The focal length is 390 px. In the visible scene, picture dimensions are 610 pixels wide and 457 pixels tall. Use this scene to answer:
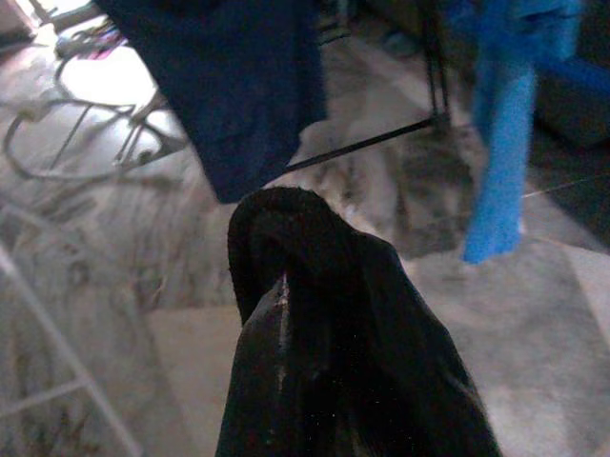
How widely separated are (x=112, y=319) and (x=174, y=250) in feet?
0.711

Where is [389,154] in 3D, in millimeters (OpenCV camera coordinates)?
(224, -203, 1067)

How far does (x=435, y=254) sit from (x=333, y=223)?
0.829 metres

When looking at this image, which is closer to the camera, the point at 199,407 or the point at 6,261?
the point at 6,261

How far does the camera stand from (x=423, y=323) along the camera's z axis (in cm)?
6.3

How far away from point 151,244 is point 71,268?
0.223 meters

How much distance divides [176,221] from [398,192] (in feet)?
1.986

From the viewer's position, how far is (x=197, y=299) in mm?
901

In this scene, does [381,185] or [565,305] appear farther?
[381,185]

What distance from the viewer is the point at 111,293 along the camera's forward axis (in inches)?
37.64

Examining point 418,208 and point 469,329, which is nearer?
point 469,329

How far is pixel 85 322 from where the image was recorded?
3.005ft

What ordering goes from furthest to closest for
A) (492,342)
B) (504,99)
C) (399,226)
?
1. (399,226)
2. (492,342)
3. (504,99)

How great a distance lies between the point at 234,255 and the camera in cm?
8.8

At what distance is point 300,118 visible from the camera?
54.2 cm

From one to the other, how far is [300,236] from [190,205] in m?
1.091

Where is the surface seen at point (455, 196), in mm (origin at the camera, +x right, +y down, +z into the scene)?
(356, -77, 933)

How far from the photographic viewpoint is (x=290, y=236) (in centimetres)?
6.9

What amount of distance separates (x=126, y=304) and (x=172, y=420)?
313mm

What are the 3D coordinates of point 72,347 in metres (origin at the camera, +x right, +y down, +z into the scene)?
(-0.392, 0.198, 0.640)

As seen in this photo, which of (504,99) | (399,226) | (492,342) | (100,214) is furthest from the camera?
(100,214)

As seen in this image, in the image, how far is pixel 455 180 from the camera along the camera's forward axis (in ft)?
3.159

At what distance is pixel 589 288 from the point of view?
747 millimetres
